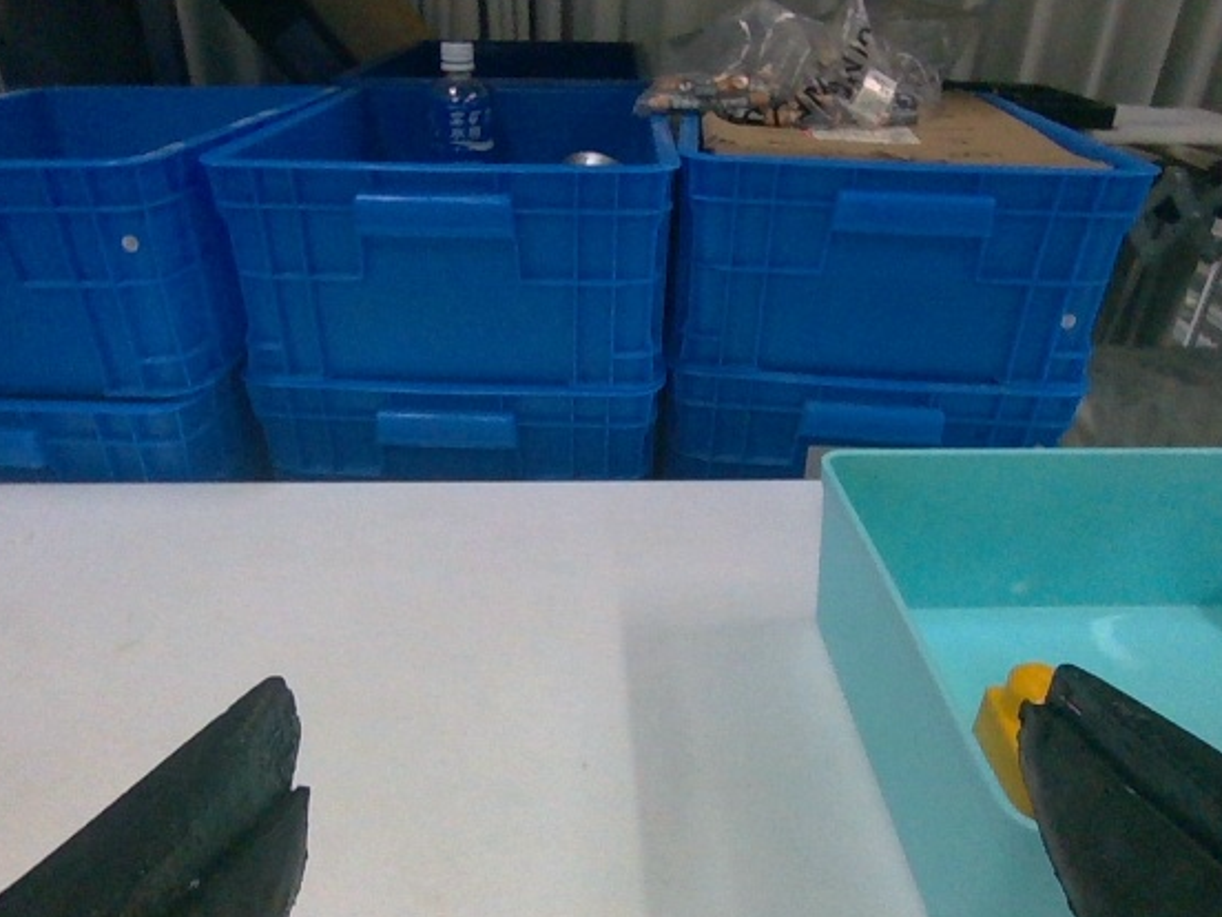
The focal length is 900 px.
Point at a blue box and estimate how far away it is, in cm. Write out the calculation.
Pixel: (846, 266)
Edges: (681, 227), (1119, 246)
Size in pixels = √((1119 - 681)² + (246 - 227)²) = 438 px
Real size ≈ 30.7 cm
Depth = focal length · real size / size in pixels = 900 · 30.7 / 438 = 63.1 cm
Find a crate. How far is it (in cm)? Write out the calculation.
Pixel: (392, 264)
Edges: (232, 229), (668, 237)
Size in pixels = √((668 - 232)² + (237 - 229)²) = 436 px
Real size ≈ 29.4 cm
Depth = focal length · real size / size in pixels = 900 · 29.4 / 436 = 60.7 cm
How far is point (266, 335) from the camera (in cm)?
64.0
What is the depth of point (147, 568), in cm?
54.5
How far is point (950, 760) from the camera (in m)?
0.303
